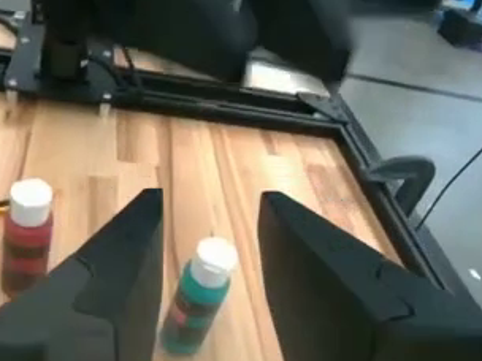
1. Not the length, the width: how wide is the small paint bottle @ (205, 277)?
31 mm
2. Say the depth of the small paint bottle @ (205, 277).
336 mm
